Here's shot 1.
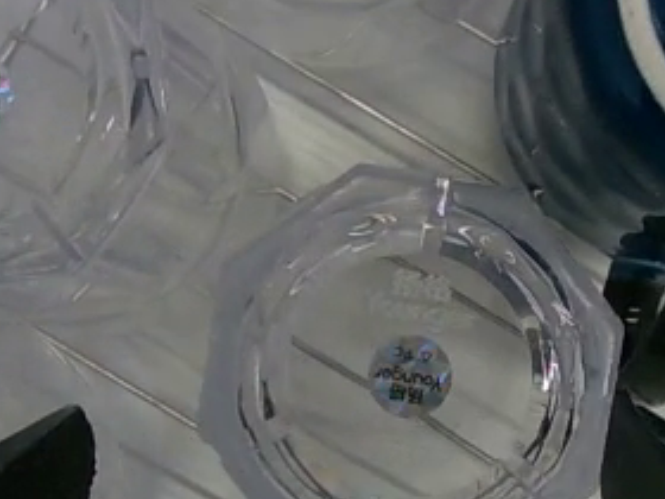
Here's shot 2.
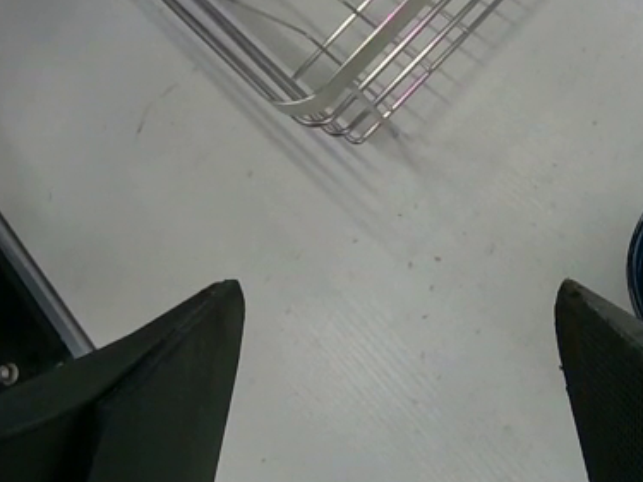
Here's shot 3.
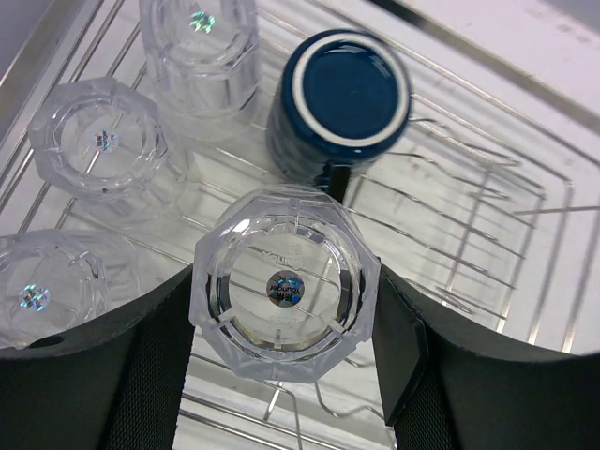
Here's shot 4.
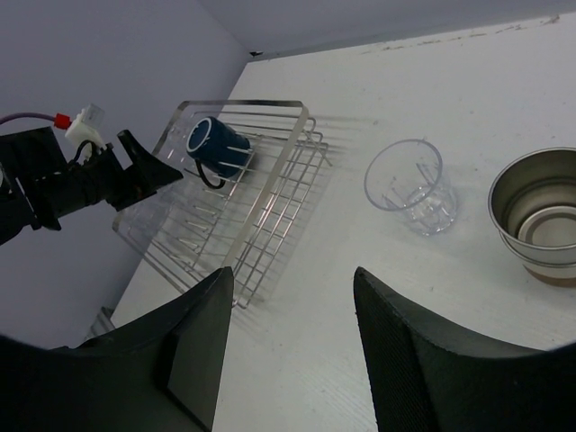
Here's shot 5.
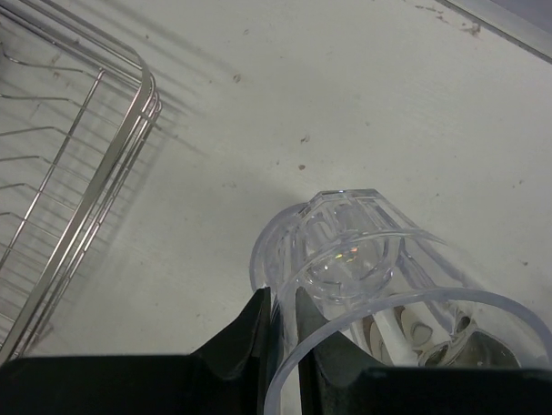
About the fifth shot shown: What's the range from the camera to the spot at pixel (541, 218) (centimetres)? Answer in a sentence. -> Looking through the camera, the spot at pixel (541, 218) is about 35.5 cm away.
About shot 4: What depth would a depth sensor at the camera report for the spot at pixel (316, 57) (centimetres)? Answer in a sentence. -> Looking through the camera, the spot at pixel (316, 57) is about 69.7 cm away.
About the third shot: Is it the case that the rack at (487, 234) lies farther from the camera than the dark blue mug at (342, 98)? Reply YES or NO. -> YES
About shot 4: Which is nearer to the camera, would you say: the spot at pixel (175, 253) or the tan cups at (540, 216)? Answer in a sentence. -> The spot at pixel (175, 253) and the tan cups at (540, 216) differ in depth, and the closer of them is the tan cups at (540, 216).
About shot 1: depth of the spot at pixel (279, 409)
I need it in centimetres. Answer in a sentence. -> Looking through the camera, the spot at pixel (279, 409) is about 14.2 cm away.
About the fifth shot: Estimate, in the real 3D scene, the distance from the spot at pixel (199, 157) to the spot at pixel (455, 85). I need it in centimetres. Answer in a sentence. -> The estimated distance from the spot at pixel (455, 85) to the spot at pixel (199, 157) is 25.7 cm.
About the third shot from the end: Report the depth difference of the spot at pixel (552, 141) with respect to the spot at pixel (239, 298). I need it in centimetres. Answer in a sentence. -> With the spot at pixel (239, 298) set to zero depth, the spot at pixel (552, 141) sits at 26.2 cm.
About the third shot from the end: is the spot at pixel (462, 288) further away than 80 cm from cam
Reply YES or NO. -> NO
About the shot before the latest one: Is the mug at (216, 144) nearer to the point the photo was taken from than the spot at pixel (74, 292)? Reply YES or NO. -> YES
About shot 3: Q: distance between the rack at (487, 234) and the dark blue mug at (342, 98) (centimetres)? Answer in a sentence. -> Taking depth into account, the rack at (487, 234) and the dark blue mug at (342, 98) are 22.5 cm apart.
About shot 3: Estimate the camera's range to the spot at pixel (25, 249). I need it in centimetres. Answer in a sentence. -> Measured from the camera, the spot at pixel (25, 249) is 17.1 cm away.
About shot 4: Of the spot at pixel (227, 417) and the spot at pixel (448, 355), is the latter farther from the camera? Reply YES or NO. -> NO
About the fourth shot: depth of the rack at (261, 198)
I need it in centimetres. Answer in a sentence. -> The rack at (261, 198) has a depth from the camera of 45.8 cm.
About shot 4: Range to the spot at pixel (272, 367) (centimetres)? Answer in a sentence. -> Looking through the camera, the spot at pixel (272, 367) is about 46.9 cm away.
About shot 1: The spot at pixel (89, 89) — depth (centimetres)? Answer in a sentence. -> The picture puts the spot at pixel (89, 89) at a depth of 14.8 cm.
